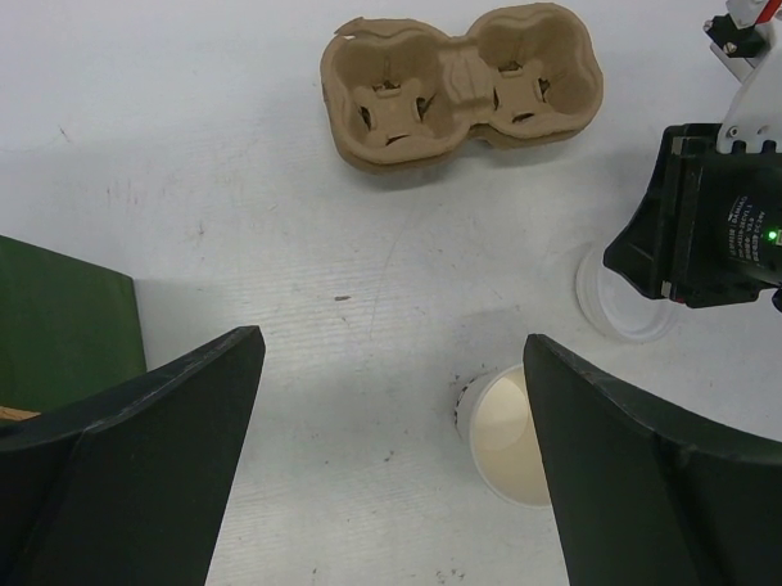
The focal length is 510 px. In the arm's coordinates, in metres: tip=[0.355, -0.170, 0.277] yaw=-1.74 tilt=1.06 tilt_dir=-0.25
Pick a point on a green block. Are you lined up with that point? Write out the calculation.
Green block: at (69, 321)
Spot straight below the gripper: (359, 358)
Offset right in the image ≈ -0.164 m
Offset up in the image ≈ 0.015 m
Image right, in the arm's axes = (cos(yaw), sin(yaw)) = (cos(-1.74), sin(-1.74)) = (-0.168, -0.986)
Image up, in the arm's axes = (-sin(yaw), cos(yaw)) = (0.986, -0.168)
Move = offset right · image right + offset up · image up = -0.164 · (-0.168, -0.986) + 0.015 · (0.986, -0.168) = (0.042, 0.159) m
Target = tip + move = (0.355, -0.170) + (0.042, 0.159) = (0.397, -0.011) m
Length of the move = √(0.042² + 0.159²) = 0.164 m
Lined up (within 0.02 m)? 0.164 ≥ 0.02, so no
